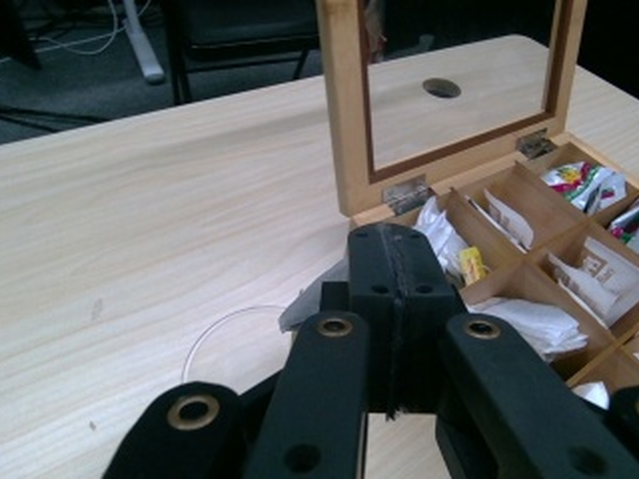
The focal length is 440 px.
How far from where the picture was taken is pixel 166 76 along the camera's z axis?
1.742 meters

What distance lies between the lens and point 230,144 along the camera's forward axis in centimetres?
44.4

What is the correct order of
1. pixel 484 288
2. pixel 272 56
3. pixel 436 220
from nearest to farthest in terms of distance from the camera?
pixel 484 288 < pixel 436 220 < pixel 272 56

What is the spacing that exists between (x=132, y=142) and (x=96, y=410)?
26.6 centimetres

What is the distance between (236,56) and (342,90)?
3.354ft

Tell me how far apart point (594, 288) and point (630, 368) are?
0.189 ft

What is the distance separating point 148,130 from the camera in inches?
17.81

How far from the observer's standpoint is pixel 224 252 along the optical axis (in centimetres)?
35.2

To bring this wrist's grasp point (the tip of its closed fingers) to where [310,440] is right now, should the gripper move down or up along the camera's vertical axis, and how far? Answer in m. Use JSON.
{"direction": "down", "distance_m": 0.016}

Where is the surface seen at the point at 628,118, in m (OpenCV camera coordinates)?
(0.397, -0.156, 0.528)

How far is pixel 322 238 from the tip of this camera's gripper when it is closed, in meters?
0.255

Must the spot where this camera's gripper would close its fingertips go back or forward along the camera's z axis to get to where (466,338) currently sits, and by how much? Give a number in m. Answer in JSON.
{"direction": "back", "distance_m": 0.041}

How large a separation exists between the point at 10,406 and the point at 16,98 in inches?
68.04

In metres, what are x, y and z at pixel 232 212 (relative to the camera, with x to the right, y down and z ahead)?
(-0.074, -0.023, 0.381)

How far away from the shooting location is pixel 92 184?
0.395m

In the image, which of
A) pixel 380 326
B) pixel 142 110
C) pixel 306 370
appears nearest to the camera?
pixel 306 370

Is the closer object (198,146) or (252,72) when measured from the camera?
(198,146)

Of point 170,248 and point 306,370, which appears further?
point 170,248

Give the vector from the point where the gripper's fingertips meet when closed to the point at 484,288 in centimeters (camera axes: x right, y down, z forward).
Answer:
(8.4, 2.3, 14.8)

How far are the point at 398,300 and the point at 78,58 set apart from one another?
2.143 m

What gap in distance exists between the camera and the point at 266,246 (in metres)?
0.358

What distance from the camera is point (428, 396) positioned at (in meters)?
0.085

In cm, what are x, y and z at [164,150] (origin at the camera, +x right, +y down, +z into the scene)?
(-15.0, -8.6, 43.2)

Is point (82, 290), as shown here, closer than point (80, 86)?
Yes

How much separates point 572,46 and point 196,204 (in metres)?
0.335

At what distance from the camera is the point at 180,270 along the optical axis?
1.109 feet

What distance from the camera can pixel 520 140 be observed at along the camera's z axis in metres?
0.341
